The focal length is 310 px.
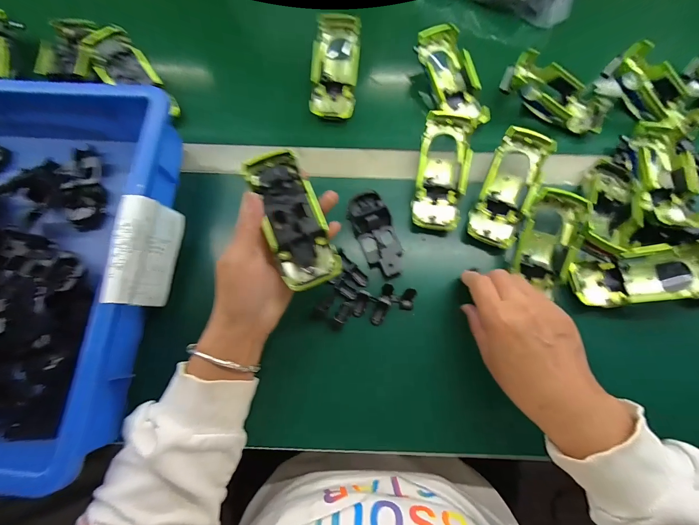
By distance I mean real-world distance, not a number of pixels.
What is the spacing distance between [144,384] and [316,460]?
0.21m

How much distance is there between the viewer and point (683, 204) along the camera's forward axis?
1.143 ft

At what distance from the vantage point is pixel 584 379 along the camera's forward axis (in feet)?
0.78

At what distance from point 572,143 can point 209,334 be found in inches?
19.87

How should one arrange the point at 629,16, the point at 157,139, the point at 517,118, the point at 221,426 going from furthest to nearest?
1. the point at 629,16
2. the point at 517,118
3. the point at 157,139
4. the point at 221,426

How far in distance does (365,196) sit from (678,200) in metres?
0.36

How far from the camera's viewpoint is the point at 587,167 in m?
0.38

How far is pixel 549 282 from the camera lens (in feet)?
1.10

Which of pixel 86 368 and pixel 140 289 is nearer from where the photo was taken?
pixel 86 368

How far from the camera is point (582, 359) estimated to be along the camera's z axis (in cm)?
24.8

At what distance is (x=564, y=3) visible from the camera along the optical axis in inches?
17.27

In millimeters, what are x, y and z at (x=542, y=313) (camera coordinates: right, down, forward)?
(160, 42, 256)

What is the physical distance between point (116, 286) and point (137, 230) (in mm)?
54

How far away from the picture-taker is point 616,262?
33.7 cm

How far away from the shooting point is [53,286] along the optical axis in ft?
1.03

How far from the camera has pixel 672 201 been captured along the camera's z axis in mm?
353

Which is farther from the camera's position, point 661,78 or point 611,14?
point 611,14

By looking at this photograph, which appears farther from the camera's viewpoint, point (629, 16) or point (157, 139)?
point (629, 16)

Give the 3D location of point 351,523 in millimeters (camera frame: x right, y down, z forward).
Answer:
(2, 212, 255)

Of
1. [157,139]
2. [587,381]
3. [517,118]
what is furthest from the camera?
[517,118]

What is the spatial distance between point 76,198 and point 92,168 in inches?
1.59

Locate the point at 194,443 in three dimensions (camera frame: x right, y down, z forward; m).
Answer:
(-0.124, 0.145, 0.251)

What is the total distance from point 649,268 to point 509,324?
227mm
